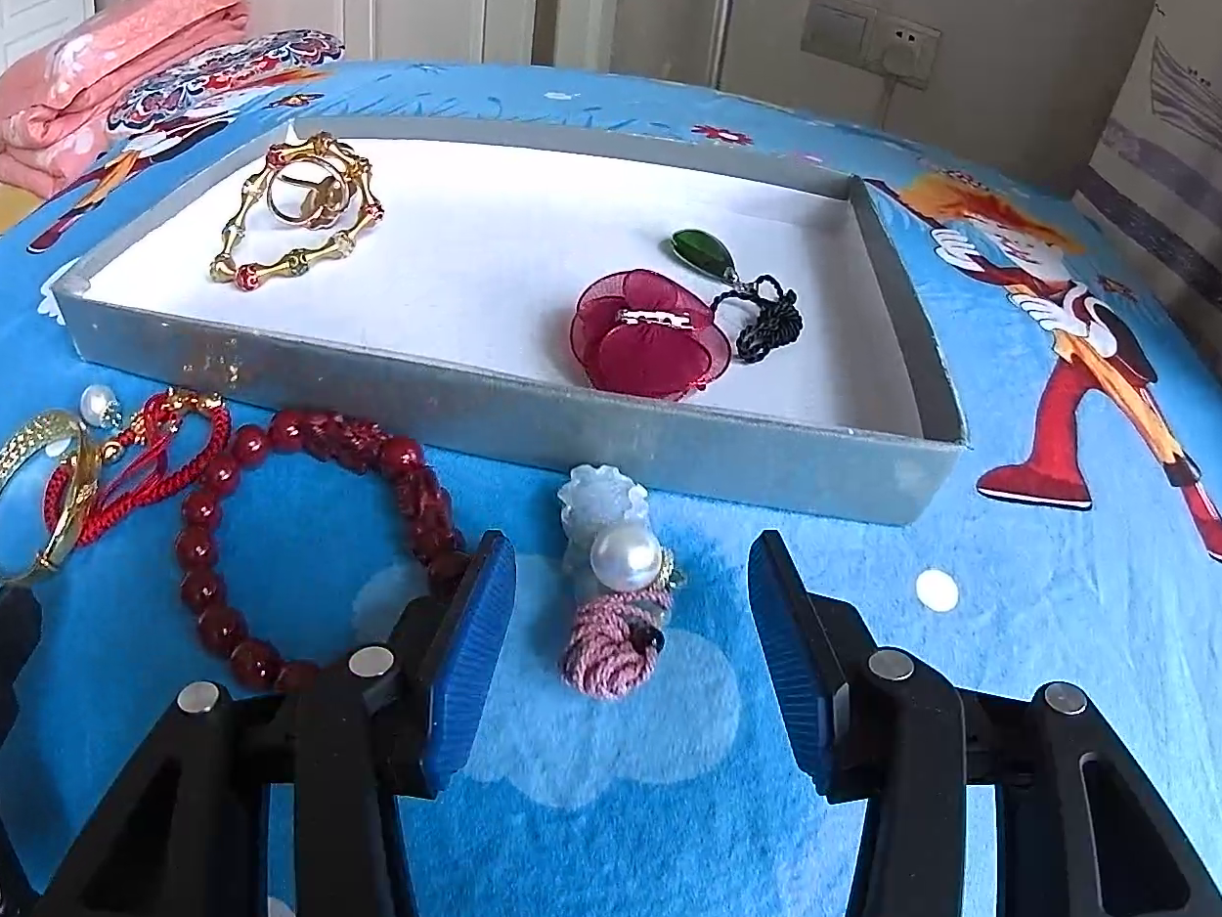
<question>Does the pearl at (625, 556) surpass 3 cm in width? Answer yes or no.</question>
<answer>No</answer>
